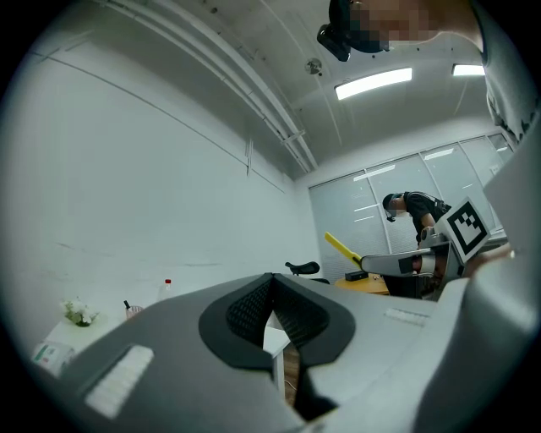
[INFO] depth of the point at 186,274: 65 cm
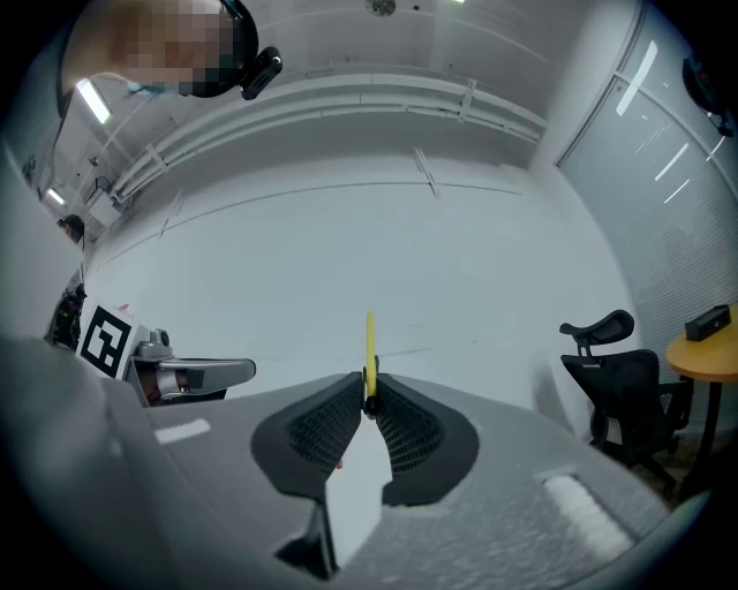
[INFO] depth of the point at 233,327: 75 cm
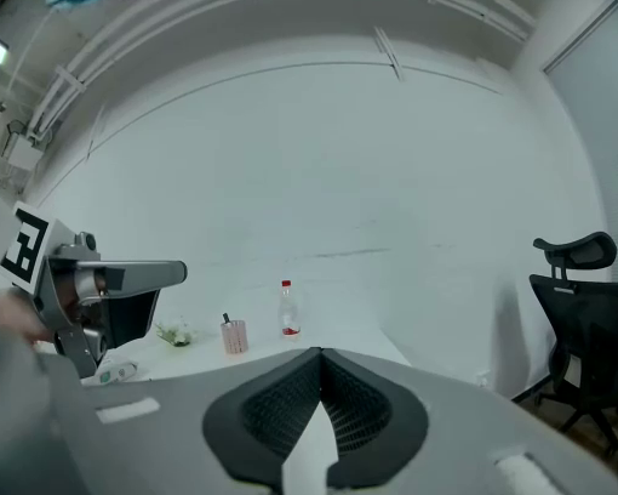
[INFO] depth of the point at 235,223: 74 cm
